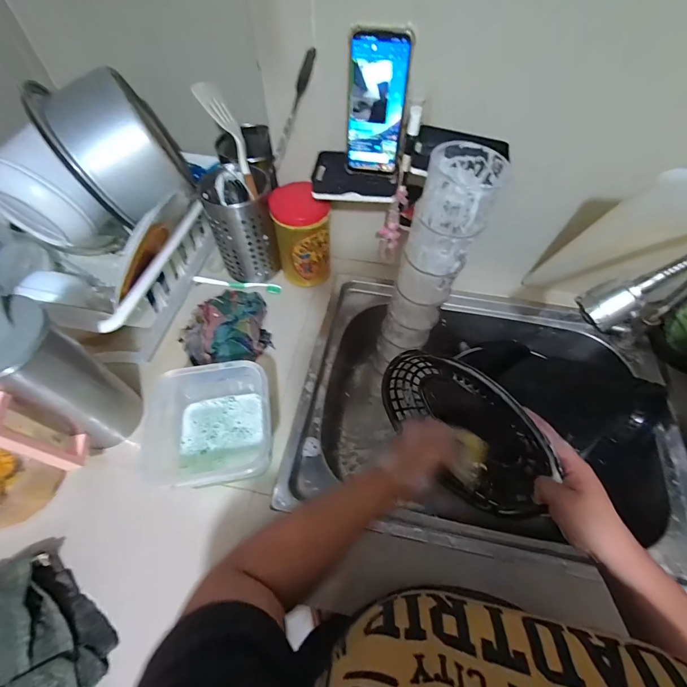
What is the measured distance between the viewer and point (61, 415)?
0.428 m

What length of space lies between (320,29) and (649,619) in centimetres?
69.3

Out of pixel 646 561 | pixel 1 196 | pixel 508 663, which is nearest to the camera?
pixel 508 663

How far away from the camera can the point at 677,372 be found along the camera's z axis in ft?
1.873

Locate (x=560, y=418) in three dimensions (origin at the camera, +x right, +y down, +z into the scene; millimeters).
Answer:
(383, 132, 608)

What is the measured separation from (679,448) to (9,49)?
1280 millimetres

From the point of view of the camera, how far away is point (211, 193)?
602 millimetres

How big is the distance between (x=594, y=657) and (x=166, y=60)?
106.4cm

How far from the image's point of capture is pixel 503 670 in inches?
7.35

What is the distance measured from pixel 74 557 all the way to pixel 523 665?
569 mm

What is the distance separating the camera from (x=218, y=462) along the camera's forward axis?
46.5cm

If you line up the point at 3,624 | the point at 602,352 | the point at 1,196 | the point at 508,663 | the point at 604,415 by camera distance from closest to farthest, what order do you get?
1. the point at 508,663
2. the point at 3,624
3. the point at 1,196
4. the point at 604,415
5. the point at 602,352

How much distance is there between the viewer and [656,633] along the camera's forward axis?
283mm

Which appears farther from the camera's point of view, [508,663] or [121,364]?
[121,364]

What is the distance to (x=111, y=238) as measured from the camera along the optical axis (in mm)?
667

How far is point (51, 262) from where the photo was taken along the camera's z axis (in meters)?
0.614

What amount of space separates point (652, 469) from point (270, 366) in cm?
61.3

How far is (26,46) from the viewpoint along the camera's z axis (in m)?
0.616

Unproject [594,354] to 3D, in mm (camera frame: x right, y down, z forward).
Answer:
(481, 21, 661)

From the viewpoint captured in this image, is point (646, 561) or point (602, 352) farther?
point (602, 352)

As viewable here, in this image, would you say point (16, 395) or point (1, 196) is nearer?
point (16, 395)

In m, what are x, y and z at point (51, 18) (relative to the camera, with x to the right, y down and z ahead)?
(-0.569, -0.634, 0.672)

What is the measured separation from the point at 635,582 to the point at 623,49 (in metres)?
0.607
